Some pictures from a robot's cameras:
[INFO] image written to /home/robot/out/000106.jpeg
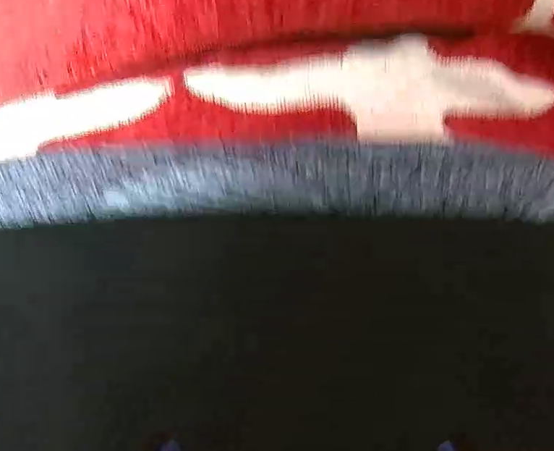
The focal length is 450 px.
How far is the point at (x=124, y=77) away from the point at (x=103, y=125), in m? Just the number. 0.03
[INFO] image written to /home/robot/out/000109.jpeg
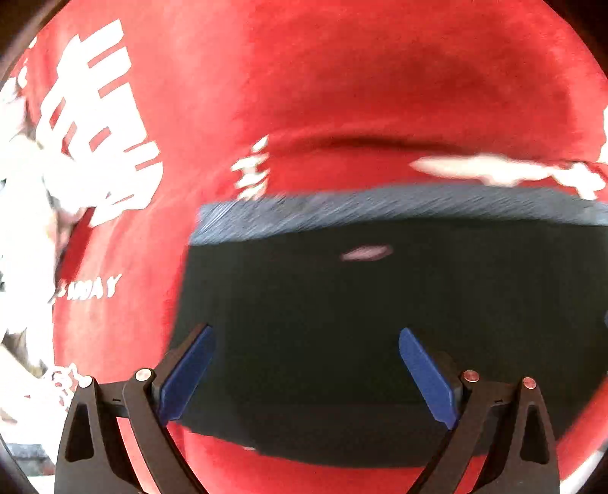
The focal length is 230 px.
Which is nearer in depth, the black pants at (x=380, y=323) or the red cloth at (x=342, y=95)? black pants
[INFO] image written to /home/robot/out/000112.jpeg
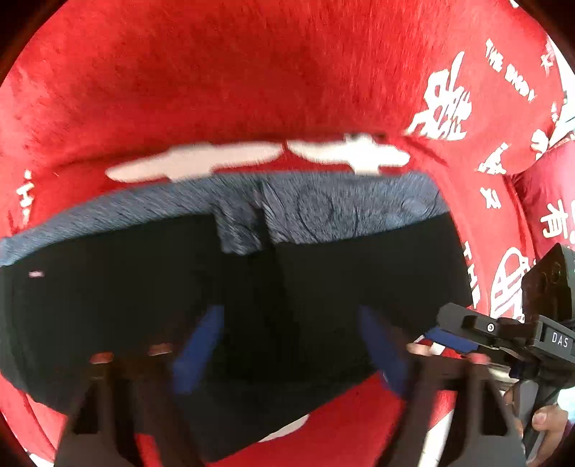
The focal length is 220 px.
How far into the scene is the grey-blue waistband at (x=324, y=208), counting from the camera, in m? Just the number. 0.17
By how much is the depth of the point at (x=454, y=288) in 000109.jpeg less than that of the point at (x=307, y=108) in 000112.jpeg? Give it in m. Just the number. 0.06
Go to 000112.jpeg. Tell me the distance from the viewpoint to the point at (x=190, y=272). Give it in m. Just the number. 0.14
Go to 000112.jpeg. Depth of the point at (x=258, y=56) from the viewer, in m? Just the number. 0.13
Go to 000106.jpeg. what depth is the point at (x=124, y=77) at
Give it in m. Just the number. 0.20
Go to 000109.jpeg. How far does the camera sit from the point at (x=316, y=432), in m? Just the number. 0.10
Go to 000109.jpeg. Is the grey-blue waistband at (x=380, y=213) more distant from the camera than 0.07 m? Yes.
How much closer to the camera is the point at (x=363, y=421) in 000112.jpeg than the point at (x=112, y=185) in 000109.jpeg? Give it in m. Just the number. 0.11
